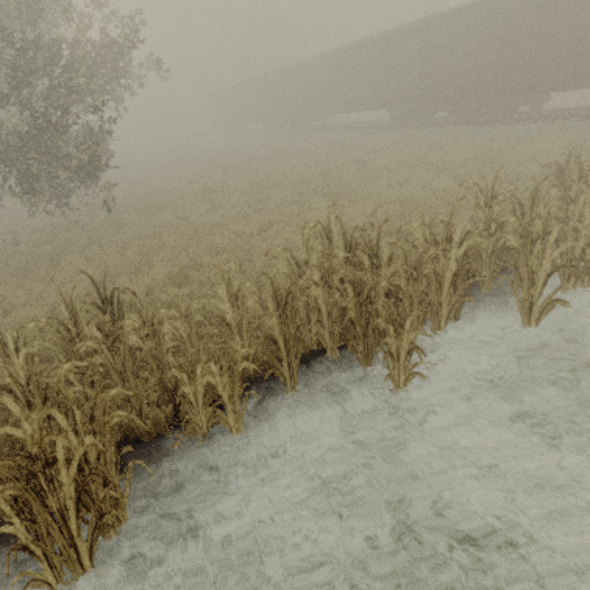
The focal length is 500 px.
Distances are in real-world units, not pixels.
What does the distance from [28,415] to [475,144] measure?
60.5ft

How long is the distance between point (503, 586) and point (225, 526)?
8.10 ft

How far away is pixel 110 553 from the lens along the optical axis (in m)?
4.68

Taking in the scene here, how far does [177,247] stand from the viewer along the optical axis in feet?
45.6

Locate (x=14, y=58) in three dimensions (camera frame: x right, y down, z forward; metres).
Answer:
(-7.17, -6.03, 12.09)

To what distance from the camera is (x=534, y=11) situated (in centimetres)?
1882

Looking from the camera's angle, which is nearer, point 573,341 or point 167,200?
point 573,341

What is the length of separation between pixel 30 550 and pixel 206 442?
2385mm

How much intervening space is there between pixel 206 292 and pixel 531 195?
5.75 metres

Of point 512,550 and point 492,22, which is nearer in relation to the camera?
point 512,550

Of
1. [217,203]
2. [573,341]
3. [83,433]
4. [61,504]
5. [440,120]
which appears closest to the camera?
[61,504]

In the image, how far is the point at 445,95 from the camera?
23.8 m

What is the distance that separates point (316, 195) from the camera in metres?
16.4

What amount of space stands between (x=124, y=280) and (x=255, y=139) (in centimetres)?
3499

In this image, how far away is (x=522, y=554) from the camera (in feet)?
14.7

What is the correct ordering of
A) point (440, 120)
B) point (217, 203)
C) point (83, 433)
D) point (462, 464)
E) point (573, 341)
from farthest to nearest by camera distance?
point (440, 120)
point (217, 203)
point (573, 341)
point (462, 464)
point (83, 433)

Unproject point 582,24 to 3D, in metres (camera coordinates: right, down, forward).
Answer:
(9.16, -8.75, 17.46)

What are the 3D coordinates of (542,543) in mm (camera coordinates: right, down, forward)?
(2106, 2158, 4561)

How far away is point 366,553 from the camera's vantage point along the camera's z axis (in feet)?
15.1

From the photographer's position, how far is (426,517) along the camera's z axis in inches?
192

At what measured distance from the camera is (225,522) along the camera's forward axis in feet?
16.3

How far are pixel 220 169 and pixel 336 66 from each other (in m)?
10.3

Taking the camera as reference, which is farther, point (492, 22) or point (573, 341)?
point (492, 22)
